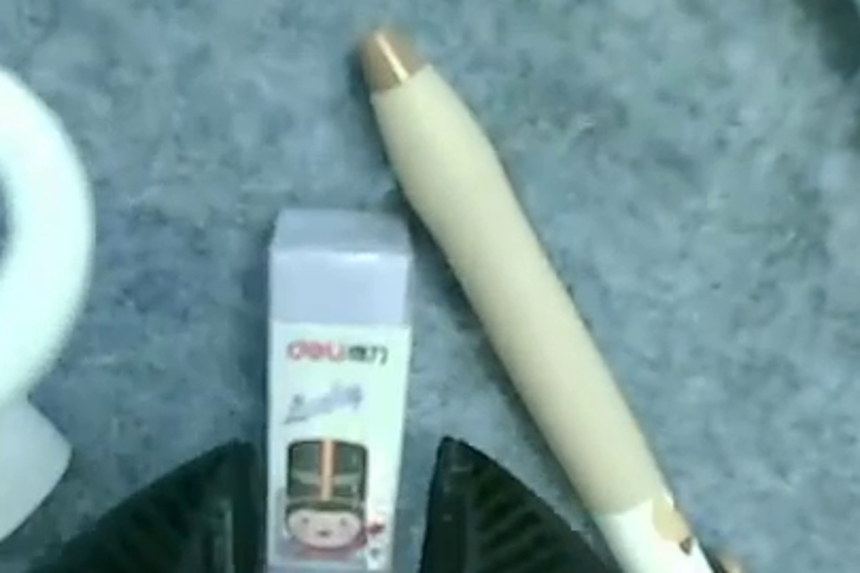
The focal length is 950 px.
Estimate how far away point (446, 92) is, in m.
0.105
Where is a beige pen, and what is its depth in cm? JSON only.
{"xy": [512, 296], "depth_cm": 11.2}
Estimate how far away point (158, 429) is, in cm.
13.1
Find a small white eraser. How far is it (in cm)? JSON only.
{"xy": [340, 400], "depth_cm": 10.9}
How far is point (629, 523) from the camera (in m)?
0.124
